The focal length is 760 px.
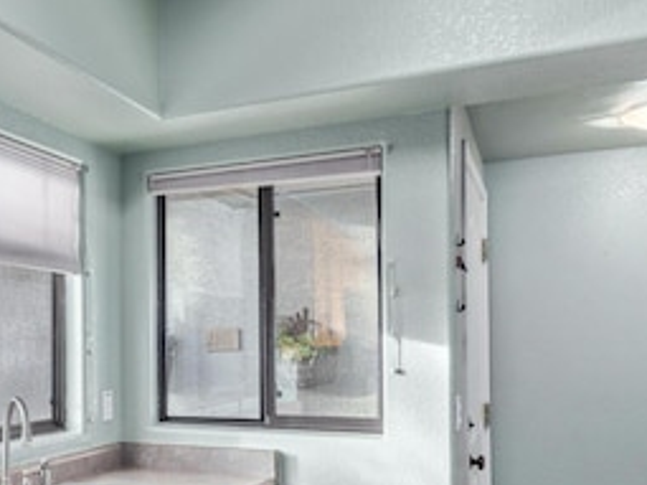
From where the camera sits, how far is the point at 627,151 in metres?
3.91

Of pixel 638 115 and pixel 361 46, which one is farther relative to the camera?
pixel 638 115

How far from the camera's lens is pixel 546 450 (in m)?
3.85

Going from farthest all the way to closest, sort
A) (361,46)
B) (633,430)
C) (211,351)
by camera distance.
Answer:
(633,430), (211,351), (361,46)

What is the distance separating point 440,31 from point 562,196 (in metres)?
1.82

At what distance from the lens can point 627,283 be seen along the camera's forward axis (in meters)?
3.86

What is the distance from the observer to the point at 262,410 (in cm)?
288

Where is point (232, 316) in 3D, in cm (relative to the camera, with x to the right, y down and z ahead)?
(-36, 29, 296)

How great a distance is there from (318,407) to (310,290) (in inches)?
17.2

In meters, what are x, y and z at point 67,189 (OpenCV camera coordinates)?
(-0.92, -0.20, 2.67)

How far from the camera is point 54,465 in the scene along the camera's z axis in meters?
2.35

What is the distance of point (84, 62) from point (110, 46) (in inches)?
6.9

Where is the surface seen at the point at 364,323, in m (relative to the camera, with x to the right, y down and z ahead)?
(0.13, 0.30, 2.86)

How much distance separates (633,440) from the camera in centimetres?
377

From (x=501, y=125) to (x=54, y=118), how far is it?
1.75 metres

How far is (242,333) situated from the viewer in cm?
295

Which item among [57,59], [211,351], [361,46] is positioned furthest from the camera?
[211,351]

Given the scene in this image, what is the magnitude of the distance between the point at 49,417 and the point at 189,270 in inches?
31.8

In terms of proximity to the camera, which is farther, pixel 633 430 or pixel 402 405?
pixel 633 430

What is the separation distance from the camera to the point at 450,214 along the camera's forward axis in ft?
9.01

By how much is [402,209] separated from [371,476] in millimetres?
924

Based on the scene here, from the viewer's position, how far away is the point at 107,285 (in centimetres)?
289
